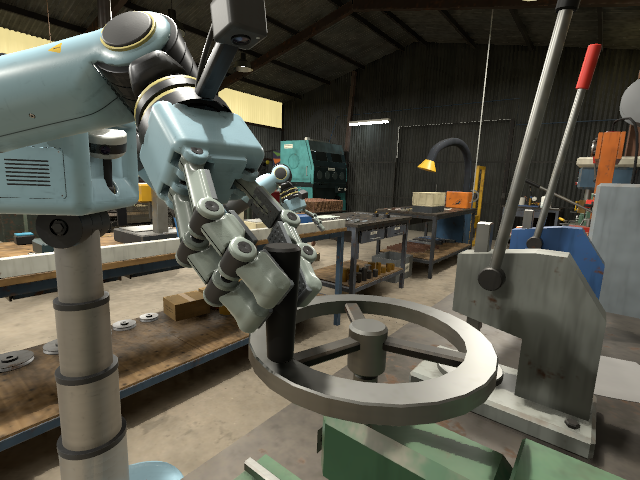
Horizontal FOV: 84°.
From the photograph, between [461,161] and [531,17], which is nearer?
[531,17]

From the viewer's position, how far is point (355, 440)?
9.53 inches

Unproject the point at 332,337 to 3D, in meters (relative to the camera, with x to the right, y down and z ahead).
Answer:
(0.103, 0.802, 2.911)

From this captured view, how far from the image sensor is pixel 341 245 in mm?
3022

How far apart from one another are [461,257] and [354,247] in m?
2.682

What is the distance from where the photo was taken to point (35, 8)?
5.828 m

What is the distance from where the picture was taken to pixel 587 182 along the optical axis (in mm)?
3228

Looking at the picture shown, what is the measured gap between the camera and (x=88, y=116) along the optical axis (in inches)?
11.19

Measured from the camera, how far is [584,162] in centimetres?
320.5

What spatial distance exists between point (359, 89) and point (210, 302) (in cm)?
1055.6

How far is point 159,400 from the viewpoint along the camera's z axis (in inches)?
79.71

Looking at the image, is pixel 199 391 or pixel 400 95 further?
pixel 400 95

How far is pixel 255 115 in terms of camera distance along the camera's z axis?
35.377ft

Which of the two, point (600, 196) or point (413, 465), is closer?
point (413, 465)

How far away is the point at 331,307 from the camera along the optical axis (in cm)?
31.7

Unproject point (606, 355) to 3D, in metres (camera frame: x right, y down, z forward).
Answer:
(0.695, 0.280, 0.858)

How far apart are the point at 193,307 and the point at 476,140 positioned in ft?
25.604

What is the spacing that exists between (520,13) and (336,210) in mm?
4570

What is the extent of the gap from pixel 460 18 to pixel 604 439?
7857 millimetres

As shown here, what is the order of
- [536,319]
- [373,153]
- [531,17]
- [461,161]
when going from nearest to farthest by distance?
[536,319] < [531,17] < [461,161] < [373,153]

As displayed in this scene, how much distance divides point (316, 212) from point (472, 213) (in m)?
2.781

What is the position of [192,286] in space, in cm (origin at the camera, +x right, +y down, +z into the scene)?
(-148.3, 54.1, 411.7)

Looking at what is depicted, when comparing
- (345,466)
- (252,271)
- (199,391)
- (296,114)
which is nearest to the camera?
(252,271)
